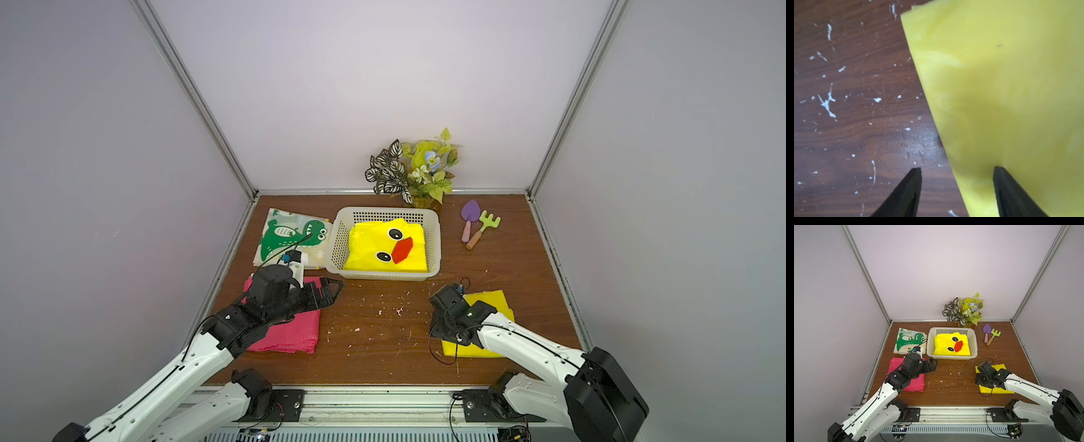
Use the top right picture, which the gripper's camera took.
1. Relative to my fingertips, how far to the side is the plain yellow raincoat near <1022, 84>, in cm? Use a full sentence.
Lining my fingers up with the plain yellow raincoat near <1022, 84> takes a sideways move of 4 cm right.
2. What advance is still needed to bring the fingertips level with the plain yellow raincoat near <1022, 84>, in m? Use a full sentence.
The plain yellow raincoat near <1022, 84> lies ahead of the gripper tips, along the gripper axis, by 0.02 m.
